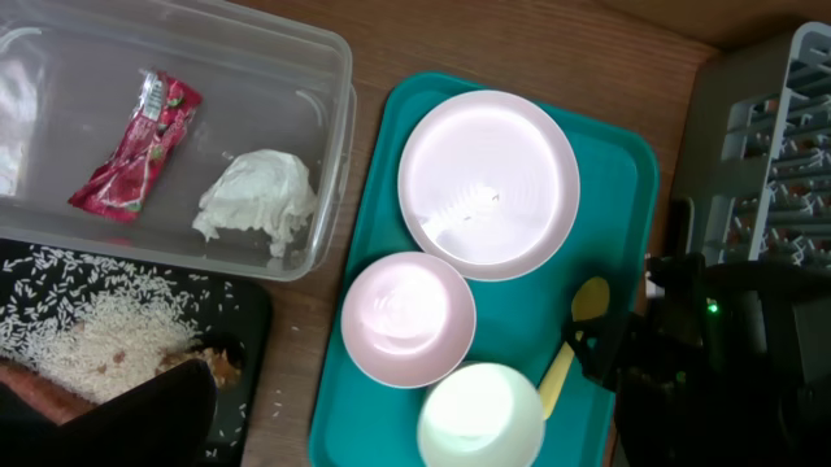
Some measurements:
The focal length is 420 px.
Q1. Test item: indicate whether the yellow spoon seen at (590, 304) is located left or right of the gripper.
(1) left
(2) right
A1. 2

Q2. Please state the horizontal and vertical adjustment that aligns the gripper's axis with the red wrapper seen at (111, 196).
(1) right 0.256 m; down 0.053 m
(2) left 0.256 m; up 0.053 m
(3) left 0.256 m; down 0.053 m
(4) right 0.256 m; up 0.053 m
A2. 3

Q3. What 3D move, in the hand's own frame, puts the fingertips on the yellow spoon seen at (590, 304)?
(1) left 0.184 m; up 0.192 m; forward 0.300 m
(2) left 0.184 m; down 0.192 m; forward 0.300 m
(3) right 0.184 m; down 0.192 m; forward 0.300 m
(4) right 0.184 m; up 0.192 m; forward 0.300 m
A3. 3

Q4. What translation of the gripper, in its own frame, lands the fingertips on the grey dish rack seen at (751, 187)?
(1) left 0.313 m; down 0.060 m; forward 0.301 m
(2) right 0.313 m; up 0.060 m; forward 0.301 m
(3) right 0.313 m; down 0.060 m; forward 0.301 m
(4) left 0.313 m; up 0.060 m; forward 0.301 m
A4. 3

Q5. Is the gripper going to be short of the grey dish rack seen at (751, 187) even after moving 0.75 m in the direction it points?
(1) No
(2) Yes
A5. 1

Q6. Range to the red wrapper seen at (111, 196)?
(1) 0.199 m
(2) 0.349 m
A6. 2

